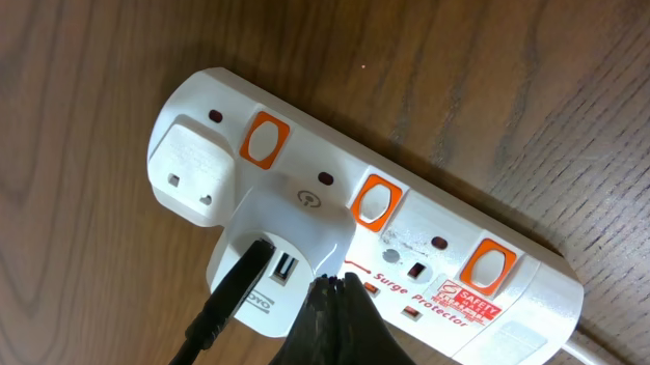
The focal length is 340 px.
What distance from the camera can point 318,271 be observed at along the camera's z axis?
0.393ft

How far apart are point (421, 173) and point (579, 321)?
0.357 feet

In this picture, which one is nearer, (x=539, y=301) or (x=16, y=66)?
(x=539, y=301)

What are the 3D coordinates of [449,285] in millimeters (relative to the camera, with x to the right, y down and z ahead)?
(54, 45, 145)

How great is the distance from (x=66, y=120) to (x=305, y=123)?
0.159 meters

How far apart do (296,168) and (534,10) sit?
0.106m

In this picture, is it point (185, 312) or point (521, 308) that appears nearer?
point (521, 308)

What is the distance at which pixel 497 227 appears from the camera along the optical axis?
0.477ft

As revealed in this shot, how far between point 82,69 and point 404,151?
0.586ft

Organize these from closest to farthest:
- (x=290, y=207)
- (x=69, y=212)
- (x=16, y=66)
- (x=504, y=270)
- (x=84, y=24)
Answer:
1. (x=290, y=207)
2. (x=504, y=270)
3. (x=84, y=24)
4. (x=16, y=66)
5. (x=69, y=212)

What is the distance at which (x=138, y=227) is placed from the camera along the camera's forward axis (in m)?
0.223

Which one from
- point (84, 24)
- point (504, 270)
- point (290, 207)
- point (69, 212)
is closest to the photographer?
point (290, 207)

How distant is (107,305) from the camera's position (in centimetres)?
27.4

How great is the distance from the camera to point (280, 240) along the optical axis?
0.383 feet

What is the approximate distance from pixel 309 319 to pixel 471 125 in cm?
11.0

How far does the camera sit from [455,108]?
0.140 m

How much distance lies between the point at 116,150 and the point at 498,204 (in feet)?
0.692

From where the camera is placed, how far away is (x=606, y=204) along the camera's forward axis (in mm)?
139

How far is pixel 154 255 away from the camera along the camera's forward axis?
231 millimetres

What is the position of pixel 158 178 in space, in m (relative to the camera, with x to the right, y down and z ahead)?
(-0.080, -0.002, 0.161)

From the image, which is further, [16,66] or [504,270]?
[16,66]

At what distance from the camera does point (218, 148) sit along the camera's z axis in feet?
0.467

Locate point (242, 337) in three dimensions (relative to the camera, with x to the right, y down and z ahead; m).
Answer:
(-0.059, 0.112, 0.242)
